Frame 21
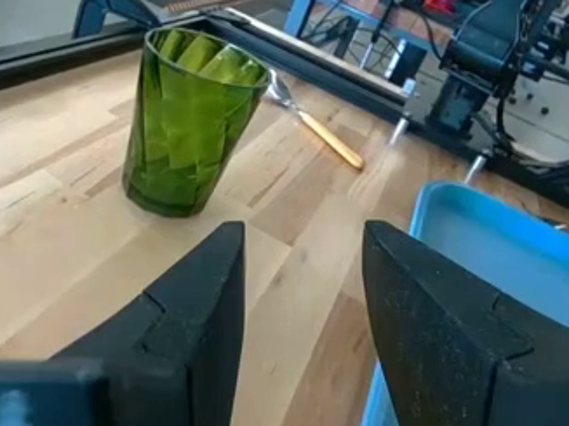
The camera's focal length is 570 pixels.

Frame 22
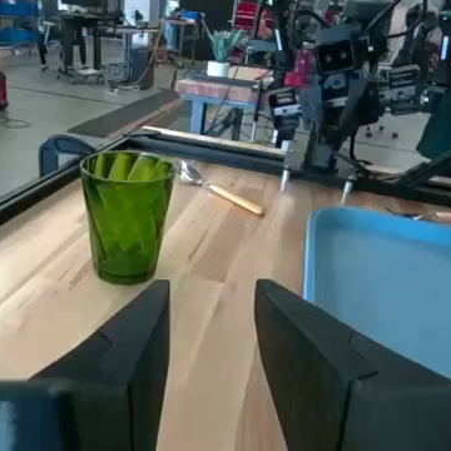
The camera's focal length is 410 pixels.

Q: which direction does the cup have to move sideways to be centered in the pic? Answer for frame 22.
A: right
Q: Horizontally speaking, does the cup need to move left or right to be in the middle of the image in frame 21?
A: right
